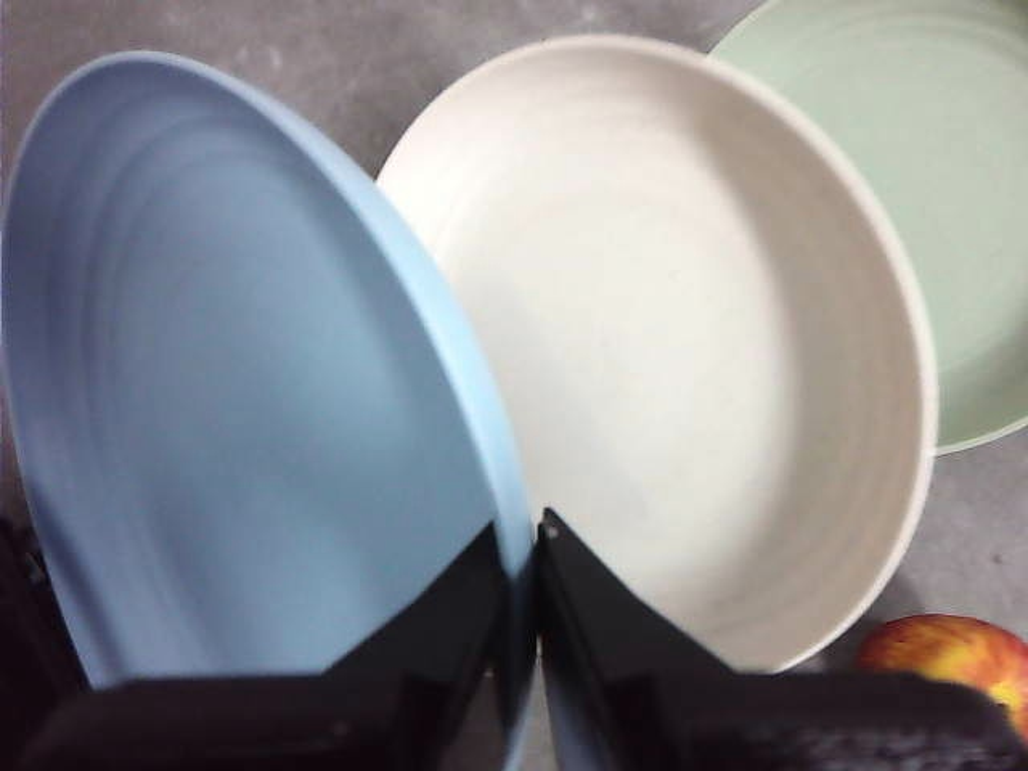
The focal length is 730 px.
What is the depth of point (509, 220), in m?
0.257
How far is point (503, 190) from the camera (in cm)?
25.2
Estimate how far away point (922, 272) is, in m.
0.316
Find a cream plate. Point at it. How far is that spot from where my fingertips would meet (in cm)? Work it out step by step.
Where the fingertips would meet: at (525, 533), depth: about 13.3 cm
Cream plate: at (689, 320), depth: about 22.8 cm
Ahead = object depth - fingertip depth = 22.8 - 13.3 = 9.5 cm
Right of the fingertips: about 5.1 cm
Down from the fingertips: about -4.8 cm
Total distance = sqrt(ahead^2 + right^2 + down^2) = sqrt(9.5^2 + 5.1^2 + (-4.8)^2) = 11.8 cm
